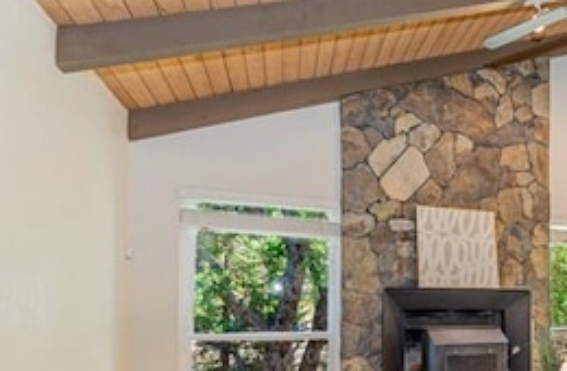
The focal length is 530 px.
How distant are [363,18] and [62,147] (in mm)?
1754

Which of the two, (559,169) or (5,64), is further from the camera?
(559,169)

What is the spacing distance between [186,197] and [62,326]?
1648mm

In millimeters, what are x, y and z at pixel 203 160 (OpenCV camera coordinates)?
(-539, -150, 4694)

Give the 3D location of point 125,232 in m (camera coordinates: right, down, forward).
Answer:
(-1.07, 0.40, 4.46)

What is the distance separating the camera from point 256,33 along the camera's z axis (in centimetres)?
326

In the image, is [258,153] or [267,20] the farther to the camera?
[258,153]

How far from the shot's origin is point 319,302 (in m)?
4.65

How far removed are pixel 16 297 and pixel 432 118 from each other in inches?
141

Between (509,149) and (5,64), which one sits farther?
(509,149)

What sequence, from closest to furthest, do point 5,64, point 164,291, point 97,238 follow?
point 5,64, point 97,238, point 164,291

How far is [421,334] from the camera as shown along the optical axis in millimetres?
4397

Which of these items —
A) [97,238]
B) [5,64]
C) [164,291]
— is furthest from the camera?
[164,291]

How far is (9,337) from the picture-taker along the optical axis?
2.61 meters

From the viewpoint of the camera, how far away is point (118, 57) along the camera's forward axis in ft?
10.7

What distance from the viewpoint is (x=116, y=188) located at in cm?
427

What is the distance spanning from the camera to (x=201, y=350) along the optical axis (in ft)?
14.8

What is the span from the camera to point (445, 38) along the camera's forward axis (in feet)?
14.3

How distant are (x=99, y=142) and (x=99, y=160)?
0.11 meters

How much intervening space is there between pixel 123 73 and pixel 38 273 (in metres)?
1.50

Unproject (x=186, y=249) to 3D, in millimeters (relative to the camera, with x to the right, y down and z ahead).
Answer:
(-692, 548, 4613)

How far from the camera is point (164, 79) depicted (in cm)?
411

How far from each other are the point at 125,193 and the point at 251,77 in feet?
4.15
